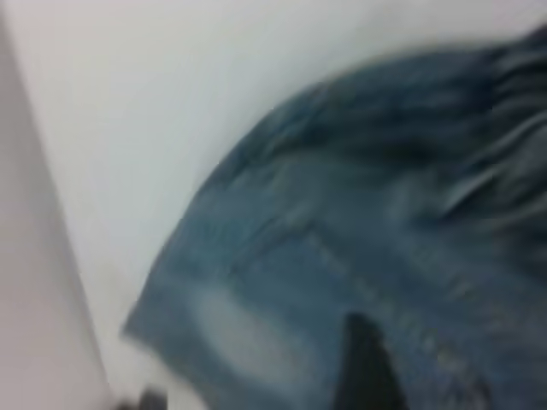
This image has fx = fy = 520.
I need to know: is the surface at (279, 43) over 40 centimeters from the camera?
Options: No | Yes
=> No
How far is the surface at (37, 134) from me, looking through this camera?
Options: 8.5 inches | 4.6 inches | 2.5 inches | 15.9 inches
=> 15.9 inches
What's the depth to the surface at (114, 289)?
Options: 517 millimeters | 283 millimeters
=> 517 millimeters
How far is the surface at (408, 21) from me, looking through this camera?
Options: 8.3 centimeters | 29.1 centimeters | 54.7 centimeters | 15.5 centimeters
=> 15.5 centimeters
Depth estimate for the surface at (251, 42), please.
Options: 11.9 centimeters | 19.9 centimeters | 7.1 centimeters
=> 19.9 centimeters
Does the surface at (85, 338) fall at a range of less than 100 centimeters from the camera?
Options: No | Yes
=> Yes
